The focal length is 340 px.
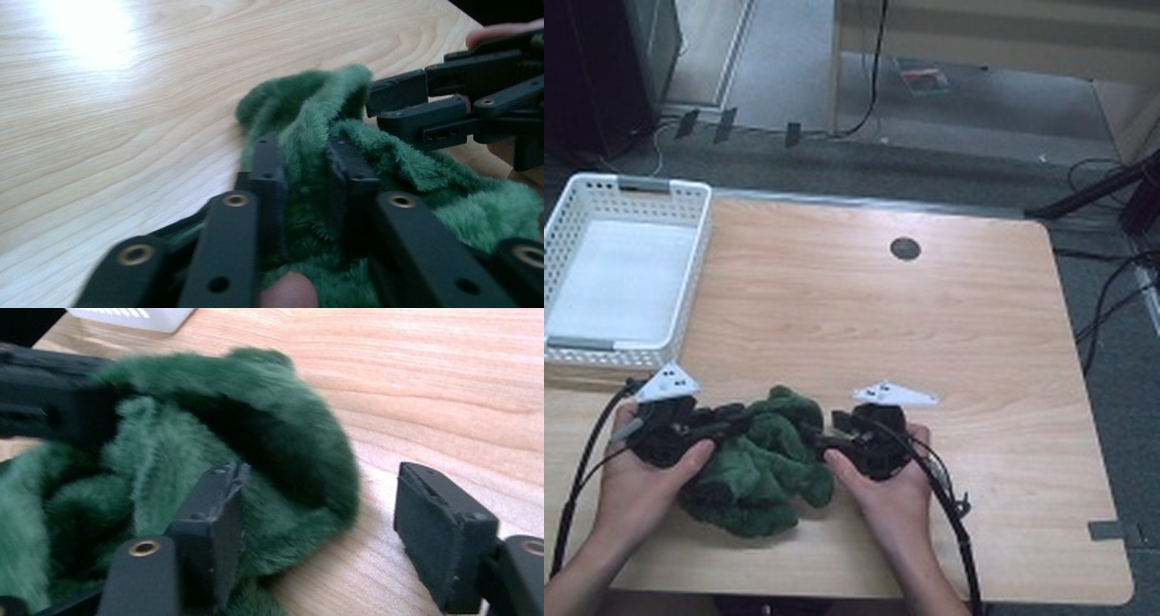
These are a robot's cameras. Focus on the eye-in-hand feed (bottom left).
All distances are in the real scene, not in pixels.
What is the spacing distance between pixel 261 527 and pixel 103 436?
0.203 feet

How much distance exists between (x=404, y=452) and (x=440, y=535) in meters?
0.064

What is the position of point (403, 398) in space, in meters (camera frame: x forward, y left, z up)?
(0.143, -0.057, 0.028)

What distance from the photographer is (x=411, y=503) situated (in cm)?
8.4

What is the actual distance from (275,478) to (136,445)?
4.7cm

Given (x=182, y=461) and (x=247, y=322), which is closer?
(x=182, y=461)

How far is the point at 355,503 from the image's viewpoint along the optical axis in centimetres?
10.7

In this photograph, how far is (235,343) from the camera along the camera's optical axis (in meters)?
0.221

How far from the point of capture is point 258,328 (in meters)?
0.219

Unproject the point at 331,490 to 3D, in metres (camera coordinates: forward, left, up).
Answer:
(0.102, -0.019, -0.009)

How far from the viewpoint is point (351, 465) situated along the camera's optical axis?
101 millimetres

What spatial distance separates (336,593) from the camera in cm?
11.4

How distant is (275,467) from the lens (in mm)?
116

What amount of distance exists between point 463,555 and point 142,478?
8.8 centimetres

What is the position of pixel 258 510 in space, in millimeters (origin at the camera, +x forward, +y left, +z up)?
(107, 4, -15)

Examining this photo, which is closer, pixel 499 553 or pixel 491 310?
pixel 499 553

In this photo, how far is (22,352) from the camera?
0.477 ft

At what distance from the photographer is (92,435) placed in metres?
0.111

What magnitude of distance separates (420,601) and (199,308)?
0.256 m

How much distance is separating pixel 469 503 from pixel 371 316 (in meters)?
0.140

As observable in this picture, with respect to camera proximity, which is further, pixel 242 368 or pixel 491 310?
pixel 491 310

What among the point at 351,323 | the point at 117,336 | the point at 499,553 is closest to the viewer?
the point at 499,553

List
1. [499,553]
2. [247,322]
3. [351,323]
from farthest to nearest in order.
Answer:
[247,322] → [351,323] → [499,553]
